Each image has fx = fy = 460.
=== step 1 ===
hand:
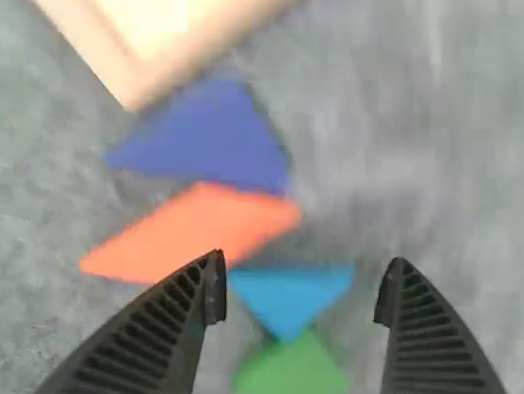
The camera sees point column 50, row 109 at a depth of 5.6 inches.
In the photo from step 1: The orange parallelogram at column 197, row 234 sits 6.1 inches from the camera.
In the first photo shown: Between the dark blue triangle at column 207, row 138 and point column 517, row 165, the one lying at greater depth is point column 517, row 165.
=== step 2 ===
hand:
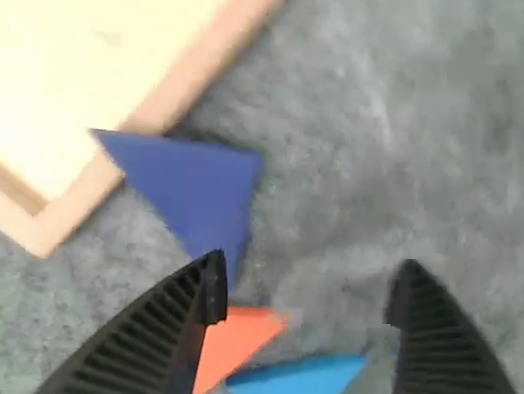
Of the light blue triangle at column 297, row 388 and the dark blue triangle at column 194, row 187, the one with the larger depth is the light blue triangle.
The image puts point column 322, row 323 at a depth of 6.6 inches.
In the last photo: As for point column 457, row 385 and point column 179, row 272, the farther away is point column 179, row 272.
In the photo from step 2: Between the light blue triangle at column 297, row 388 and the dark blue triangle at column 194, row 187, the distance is 3.3 inches.
